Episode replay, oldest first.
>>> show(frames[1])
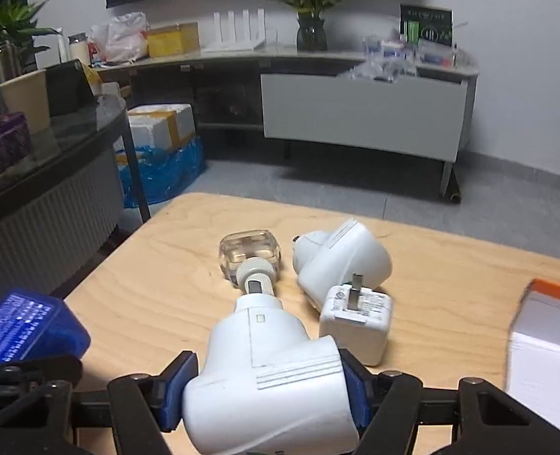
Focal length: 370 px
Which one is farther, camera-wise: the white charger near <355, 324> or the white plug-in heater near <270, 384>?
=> The white charger is further away.
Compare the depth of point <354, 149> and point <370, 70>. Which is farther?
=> That would be point <354, 149>.
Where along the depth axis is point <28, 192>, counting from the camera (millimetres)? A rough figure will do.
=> I'd say 356mm.
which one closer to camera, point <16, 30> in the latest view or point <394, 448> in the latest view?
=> Point <394, 448> in the latest view, by the look of it.
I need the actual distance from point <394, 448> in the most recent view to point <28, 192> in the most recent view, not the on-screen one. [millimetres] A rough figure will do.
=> The distance is about 436mm.
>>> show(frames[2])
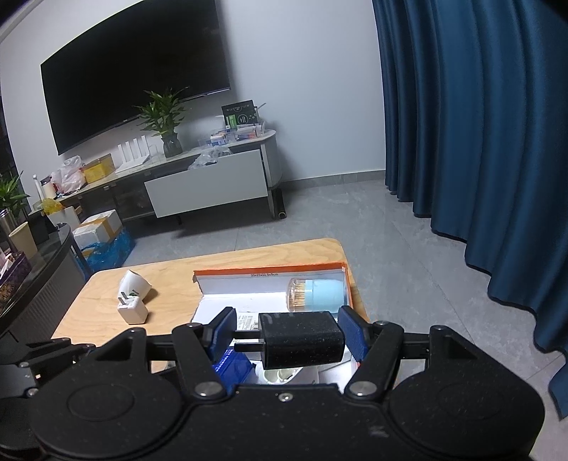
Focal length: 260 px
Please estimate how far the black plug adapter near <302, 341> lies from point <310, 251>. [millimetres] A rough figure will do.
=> The distance is about 339mm.
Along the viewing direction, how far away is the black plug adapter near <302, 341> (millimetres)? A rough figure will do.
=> Roughly 115mm.
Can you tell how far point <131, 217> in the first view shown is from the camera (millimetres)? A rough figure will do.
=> Close to 1035mm.
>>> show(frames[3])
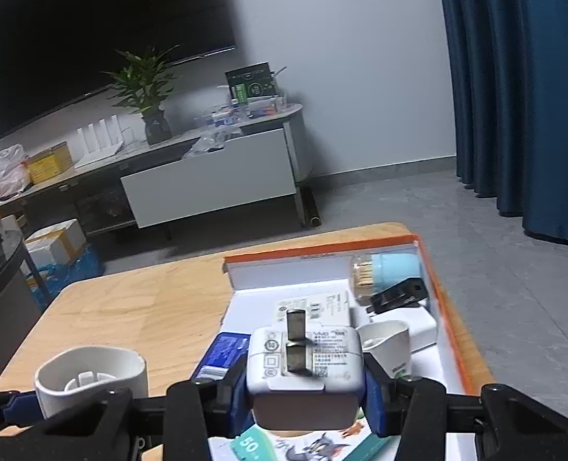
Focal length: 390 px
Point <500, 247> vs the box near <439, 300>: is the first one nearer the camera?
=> Nope.
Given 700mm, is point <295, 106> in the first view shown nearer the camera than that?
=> Nope.
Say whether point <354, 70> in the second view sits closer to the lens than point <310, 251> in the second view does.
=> Nope.
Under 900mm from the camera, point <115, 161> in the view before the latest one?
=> Nope.
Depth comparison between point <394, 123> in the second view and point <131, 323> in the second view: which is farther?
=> Point <394, 123> in the second view is the more distant one.
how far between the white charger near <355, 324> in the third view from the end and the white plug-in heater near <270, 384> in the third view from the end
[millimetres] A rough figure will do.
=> Close to 104mm.
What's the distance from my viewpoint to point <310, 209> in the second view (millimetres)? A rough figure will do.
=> I'd estimate 1392mm.
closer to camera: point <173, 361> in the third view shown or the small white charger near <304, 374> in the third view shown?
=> Looks like the small white charger near <304, 374> in the third view shown.
